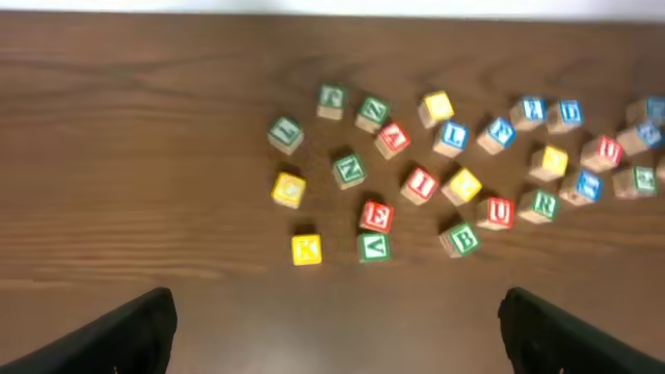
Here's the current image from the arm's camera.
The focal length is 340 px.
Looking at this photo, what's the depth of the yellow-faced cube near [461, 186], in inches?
Approximately 15.9in.
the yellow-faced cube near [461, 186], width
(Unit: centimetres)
Approximately 4.2cm.
